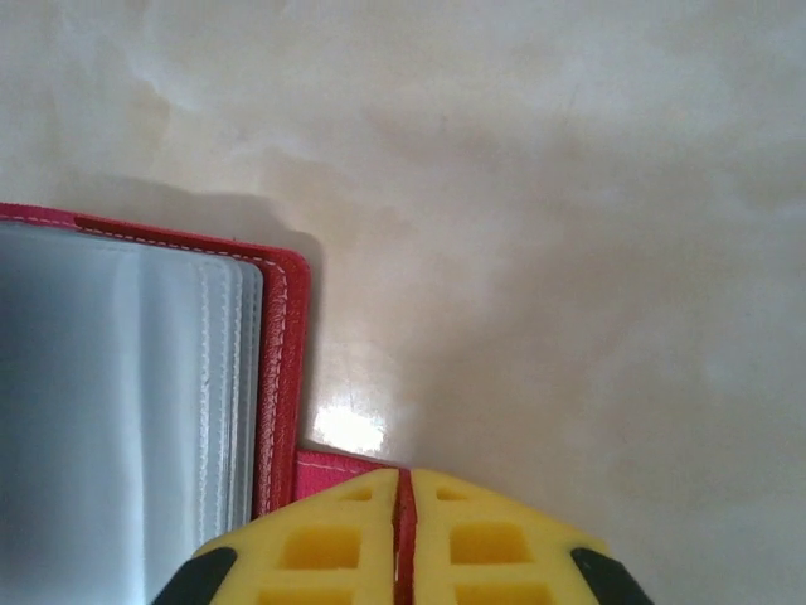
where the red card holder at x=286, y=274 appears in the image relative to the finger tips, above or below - above
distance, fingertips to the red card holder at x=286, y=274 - 0.05 meters
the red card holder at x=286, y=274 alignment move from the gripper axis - 0.02 meters left and 0.04 meters up
